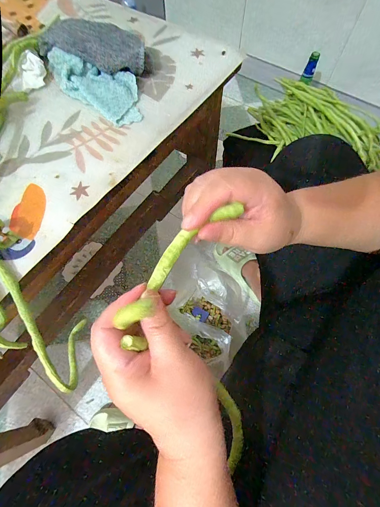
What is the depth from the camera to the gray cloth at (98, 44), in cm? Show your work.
Opposite edges: (41, 35), (145, 63)
Physical size parallel to the image plane ≈ 14.2 cm
Size in the image = sqrt((145 - 41)^2 + (63 - 35)^2) = 108 px
Focal length ≈ 260 px
Distance = focal length * physical size / size in the image = 260 * 14.2 / 108 = 34.2 cm
